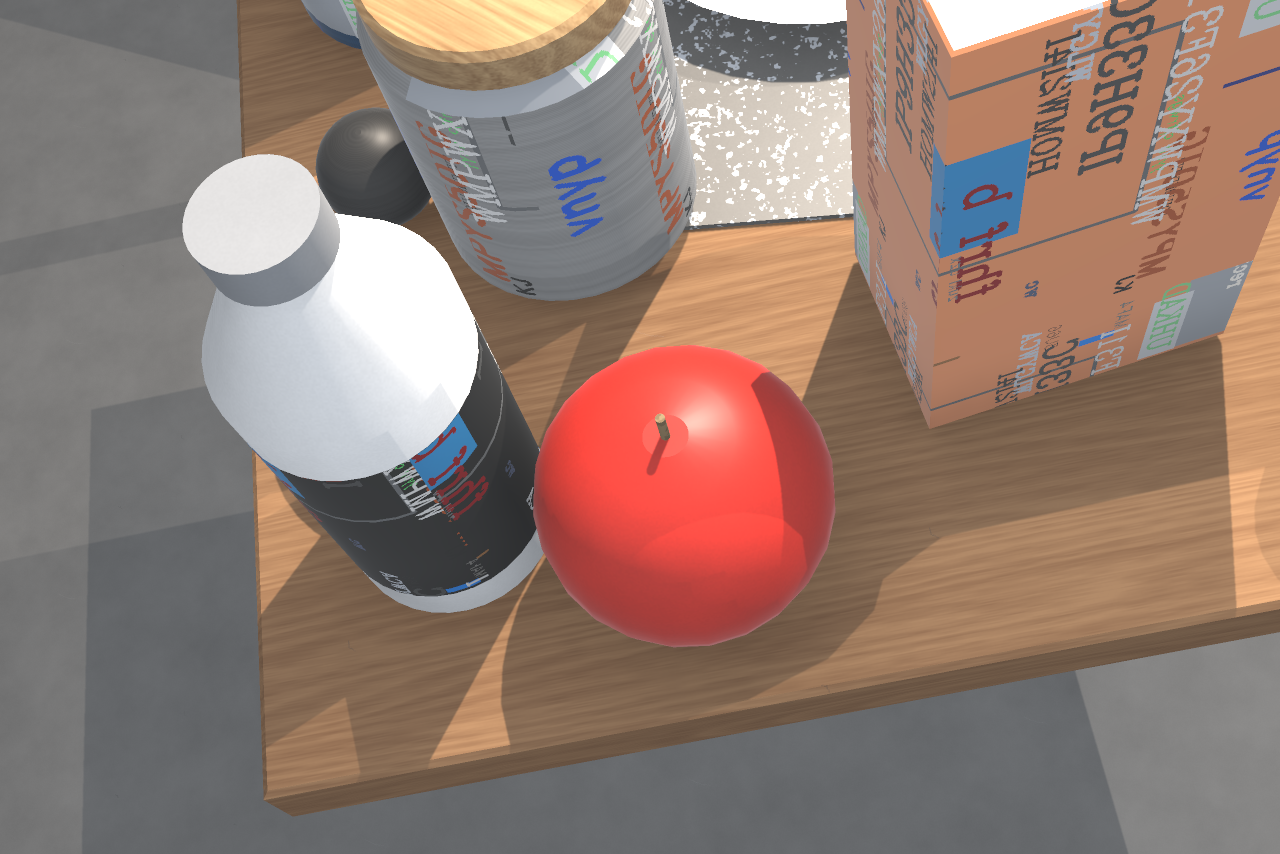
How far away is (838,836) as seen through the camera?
1090 mm

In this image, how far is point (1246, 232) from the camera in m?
0.393

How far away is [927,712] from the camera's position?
3.672 feet

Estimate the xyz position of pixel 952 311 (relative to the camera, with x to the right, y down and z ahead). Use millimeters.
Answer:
(81, -30, 385)

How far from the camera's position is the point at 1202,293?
41.7 centimetres

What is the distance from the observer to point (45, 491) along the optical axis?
4.323 feet

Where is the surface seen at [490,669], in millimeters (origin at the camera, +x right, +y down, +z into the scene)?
(-44, 71, 436)

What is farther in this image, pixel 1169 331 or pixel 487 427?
pixel 1169 331

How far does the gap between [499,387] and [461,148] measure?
0.070 metres

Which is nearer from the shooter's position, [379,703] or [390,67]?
[390,67]

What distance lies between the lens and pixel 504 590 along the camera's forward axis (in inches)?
17.45

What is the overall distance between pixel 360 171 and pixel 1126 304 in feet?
0.779

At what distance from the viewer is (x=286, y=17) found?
0.559 metres

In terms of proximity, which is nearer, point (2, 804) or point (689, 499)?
point (689, 499)

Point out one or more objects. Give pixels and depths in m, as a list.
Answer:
- bottle (364, 386): 0.336 m

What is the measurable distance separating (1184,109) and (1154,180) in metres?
0.026

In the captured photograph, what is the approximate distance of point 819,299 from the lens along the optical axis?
0.473 m

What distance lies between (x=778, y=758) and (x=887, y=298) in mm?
736
